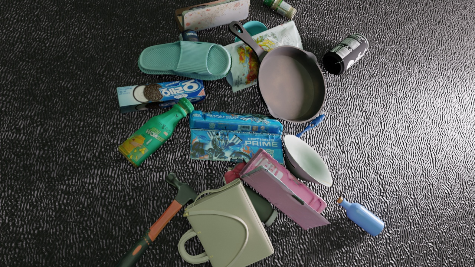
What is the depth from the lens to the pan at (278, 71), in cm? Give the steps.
Opposite edges: (238, 22), (286, 121)
Physical span across the line of sight ≈ 31.3 cm
Span in pixels = √((286 - 238)² + (121 - 22)²) = 110 px
Focal length ≈ 340 px
Depth = focal length × physical span / span in pixels = 340 × 31.3 / 110 = 96.7 cm
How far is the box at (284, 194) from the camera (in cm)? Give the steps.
Opposite edges: (249, 160), (326, 224)
Physical span across the line of sight ≈ 24.2 cm
Span in pixels = √((326 - 249)² + (224 - 160)²) = 100 px
Depth = focal length × physical span / span in pixels = 340 × 24.2 / 100 = 82.3 cm
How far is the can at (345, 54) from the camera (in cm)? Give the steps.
Opposite edges: (325, 69), (366, 38)
Physical span across the line of sight ≈ 16.4 cm
Span in pixels = √((366 - 325)² + (69 - 38)²) = 51 px
Depth = focal length × physical span / span in pixels = 340 × 16.4 / 51 = 109.3 cm
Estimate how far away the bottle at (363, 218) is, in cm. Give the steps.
Opposite edges: (338, 199), (381, 231)
Physical span across the line of sight ≈ 14.5 cm
Span in pixels = √((381 - 338)² + (231 - 199)²) = 54 px
Depth = focal length × physical span / span in pixels = 340 × 14.5 / 54 = 91.3 cm
